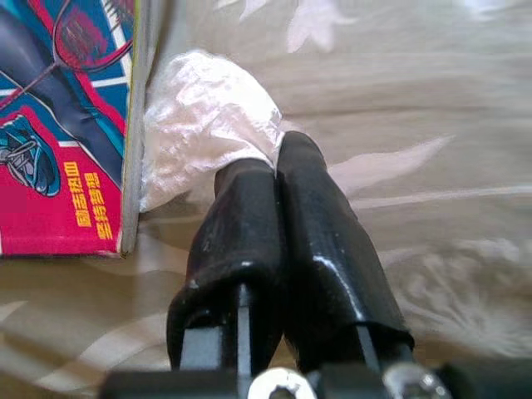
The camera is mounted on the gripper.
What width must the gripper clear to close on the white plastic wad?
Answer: Roughly 44 mm.
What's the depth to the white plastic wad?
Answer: Roughly 100 mm.
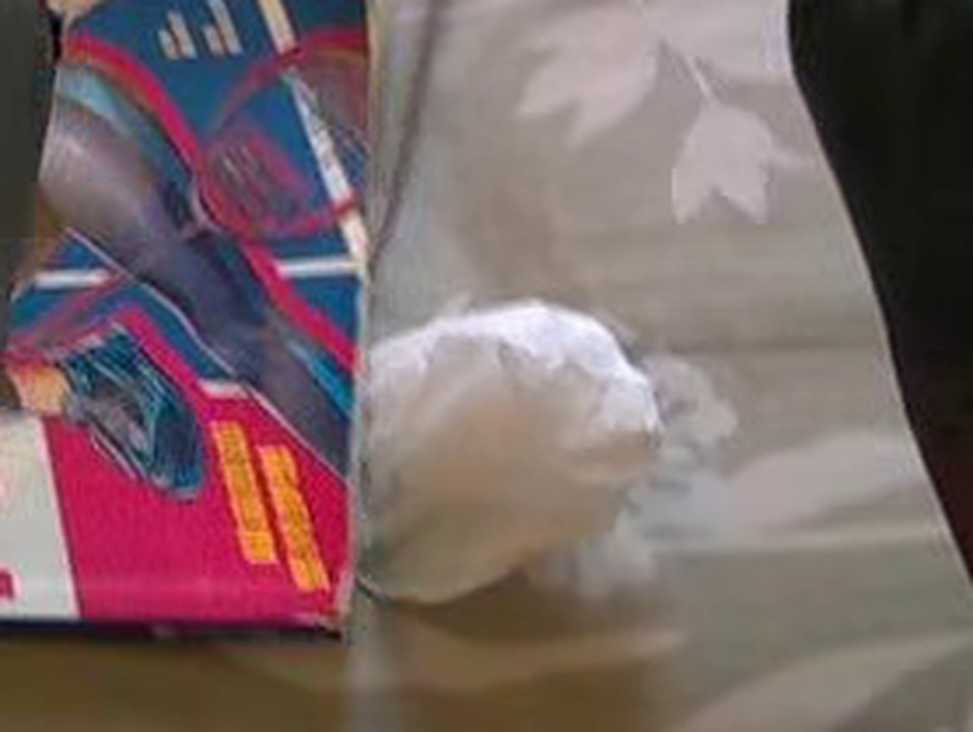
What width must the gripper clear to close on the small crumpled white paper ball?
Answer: Roughly 60 mm.
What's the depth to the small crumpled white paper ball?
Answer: Roughly 280 mm.
